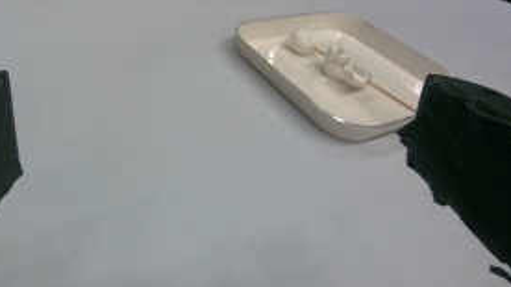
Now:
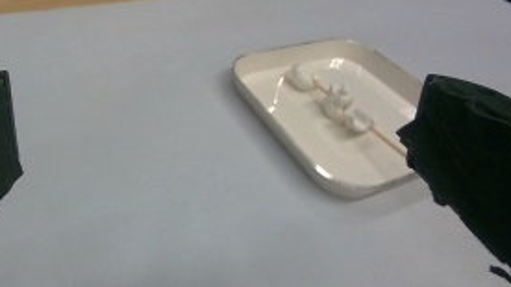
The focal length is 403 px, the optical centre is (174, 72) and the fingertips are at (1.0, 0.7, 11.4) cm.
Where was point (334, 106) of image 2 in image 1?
[333, 64]
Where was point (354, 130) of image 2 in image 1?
[353, 86]
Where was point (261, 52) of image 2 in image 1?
[262, 20]
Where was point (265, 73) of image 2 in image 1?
[266, 40]
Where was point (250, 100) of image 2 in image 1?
[256, 61]
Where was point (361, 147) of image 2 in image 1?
[360, 101]
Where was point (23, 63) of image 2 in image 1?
[26, 32]
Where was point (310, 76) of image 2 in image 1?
[309, 41]
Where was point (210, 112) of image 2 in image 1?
[216, 71]
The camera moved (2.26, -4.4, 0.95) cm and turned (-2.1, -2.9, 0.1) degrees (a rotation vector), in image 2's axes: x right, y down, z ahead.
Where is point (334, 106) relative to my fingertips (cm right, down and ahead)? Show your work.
Same point in image 1: (333, 64)
Lens distortion: small
Without the rotation = (333, 64) rotated by (2.1, 2.9, -0.1) degrees = (357, 49)
Disparity in y = 49 - 106 = -57 px
Pixels from centre = 49 - 72 = -23 px
Depth = (focal length · move down - pixels from centre · move ahead) / disparity = (403 · (-4.4) - (-23) · 0.95) / (-57) = (-1773.2 - (-21.85)) / (-57) = -1751.35 / (-57) = 30.7 cm
Right of the camera = (x - centre x) · depth / focal length = (334 - 174) · 30.7 / 403 = 12.2 cm
Down from the camera = (y - centre y) · depth / focal length = (106 - 72) · 30.7 / 403 = 2.6 cm
From the fingertips = (right, down, depth) - fingertips = (12.2, 2.6, 30.7) - (1.0, 0.7, 11.4) = (11.2, 1.9, 19.3) cm
Would closing now pinch that exact spot? no
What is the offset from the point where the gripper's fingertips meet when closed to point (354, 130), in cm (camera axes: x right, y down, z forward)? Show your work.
Same point in image 1: (353, 86)
Lens distortion: small
Without the rotation = (353, 86) rotated by (2.1, 2.9, -0.1) degrees = (378, 71)
Disparity in y = 71 - 130 = -59 px
Pixels from centre = 71 - 72 = -1 px
Depth = (focal length · move down - pixels from centre · move ahead) / disparity = (403 · (-4.4) - (-1) · 0.95) / (-59) = (-1773.2 - (-0.95)) / (-59) = -1772.25 / (-59) = 30.0 cm
Right of the camera = (x - centre x) · depth / focal length = (354 - 174) · 30.0 / 403 = 13.4 cm
Down from the camera = (y - centre y) · depth / focal length = (130 - 72) · 30.0 / 403 = 4.3 cm
From the fingertips = (right, down, depth) - fingertips = (13.4, 4.3, 30.0) - (1.0, 0.7, 11.4) = (12.4, 3.6, 18.6) cm
Would closing now pinch that exact spot? no
